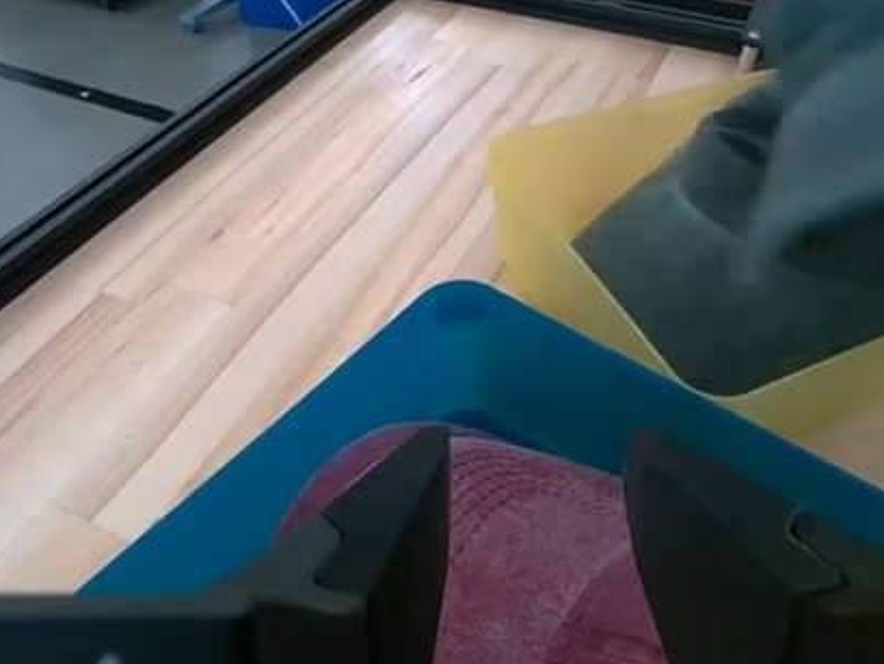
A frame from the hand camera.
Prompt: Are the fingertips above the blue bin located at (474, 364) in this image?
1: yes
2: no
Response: 2

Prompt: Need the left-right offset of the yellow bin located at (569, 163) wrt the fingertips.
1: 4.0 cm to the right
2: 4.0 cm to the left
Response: 1

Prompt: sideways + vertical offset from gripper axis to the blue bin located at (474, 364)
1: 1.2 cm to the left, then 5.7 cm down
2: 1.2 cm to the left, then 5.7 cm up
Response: 1

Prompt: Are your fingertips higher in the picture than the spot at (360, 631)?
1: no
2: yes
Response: 2

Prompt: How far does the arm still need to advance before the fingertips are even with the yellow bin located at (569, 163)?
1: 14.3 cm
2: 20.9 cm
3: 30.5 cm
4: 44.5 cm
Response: 3

